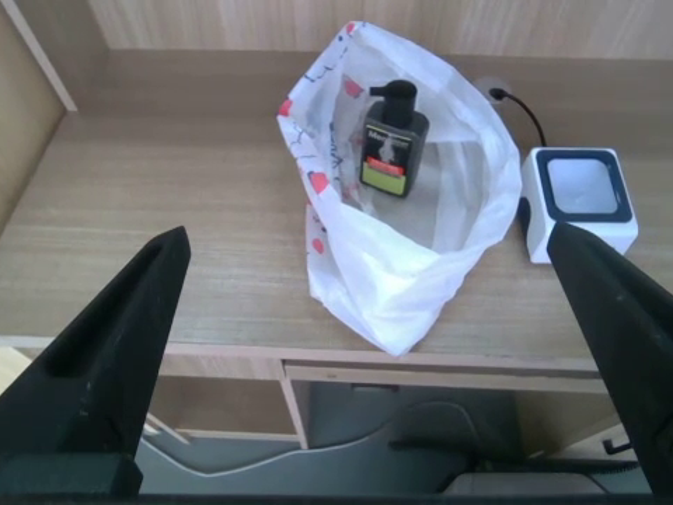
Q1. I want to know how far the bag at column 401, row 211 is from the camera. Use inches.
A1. 20.5 in

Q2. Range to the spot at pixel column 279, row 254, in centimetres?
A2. 48.5 cm

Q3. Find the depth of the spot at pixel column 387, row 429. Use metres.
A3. 1.046 m

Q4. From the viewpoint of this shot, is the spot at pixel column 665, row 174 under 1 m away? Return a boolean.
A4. true

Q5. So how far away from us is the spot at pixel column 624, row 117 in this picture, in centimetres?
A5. 62.2 cm

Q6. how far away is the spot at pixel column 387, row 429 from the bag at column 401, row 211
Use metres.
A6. 0.689 m

